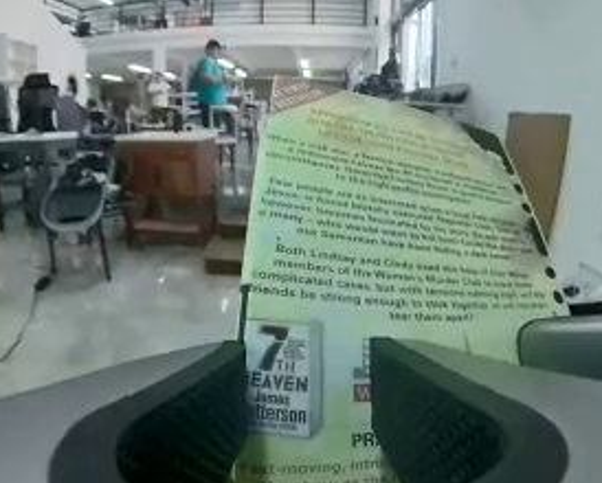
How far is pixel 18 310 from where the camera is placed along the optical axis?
4.631 feet

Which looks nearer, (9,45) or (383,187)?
(383,187)

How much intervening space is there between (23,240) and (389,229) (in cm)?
297.3

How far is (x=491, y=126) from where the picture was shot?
2174 mm

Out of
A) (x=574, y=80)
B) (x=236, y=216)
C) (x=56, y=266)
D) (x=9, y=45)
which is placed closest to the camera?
(x=574, y=80)

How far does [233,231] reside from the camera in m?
2.19

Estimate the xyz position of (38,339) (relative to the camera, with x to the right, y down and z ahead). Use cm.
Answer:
(-113.6, 47.1, 126.0)

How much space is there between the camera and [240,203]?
2.52 meters

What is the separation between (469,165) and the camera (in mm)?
167

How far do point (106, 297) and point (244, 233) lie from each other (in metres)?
0.93

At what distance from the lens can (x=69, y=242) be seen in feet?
7.28

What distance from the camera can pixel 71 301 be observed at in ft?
5.11

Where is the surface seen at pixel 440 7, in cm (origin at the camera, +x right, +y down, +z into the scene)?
(150.3, -244.1, 281.1)

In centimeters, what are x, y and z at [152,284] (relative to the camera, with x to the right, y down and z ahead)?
(-81.7, 25.5, 179.2)

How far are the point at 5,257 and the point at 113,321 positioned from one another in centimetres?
123.9

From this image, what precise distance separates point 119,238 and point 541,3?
325.2cm

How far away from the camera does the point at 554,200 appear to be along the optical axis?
5.005 ft

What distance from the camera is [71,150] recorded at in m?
2.44

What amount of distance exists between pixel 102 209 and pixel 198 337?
0.83 metres

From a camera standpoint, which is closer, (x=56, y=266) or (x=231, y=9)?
(x=56, y=266)

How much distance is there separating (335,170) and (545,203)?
1986mm

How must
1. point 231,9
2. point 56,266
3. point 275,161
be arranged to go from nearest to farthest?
point 275,161 < point 56,266 < point 231,9
